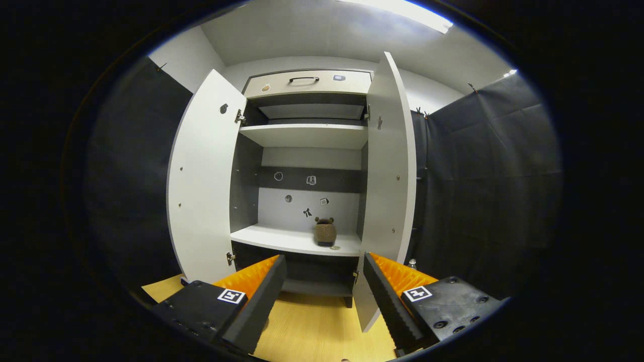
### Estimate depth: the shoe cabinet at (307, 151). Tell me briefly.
In this image, the depth of the shoe cabinet at (307, 151) is roughly 30.5in.

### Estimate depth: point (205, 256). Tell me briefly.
In this image, the depth of point (205, 256) is roughly 12.7in.

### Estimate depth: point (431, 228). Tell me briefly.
In this image, the depth of point (431, 228) is roughly 35.0in.

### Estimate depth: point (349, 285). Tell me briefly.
In this image, the depth of point (349, 285) is roughly 18.5in.

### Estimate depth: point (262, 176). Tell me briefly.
In this image, the depth of point (262, 176) is roughly 30.4in.

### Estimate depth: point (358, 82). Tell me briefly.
In this image, the depth of point (358, 82) is roughly 19.5in.

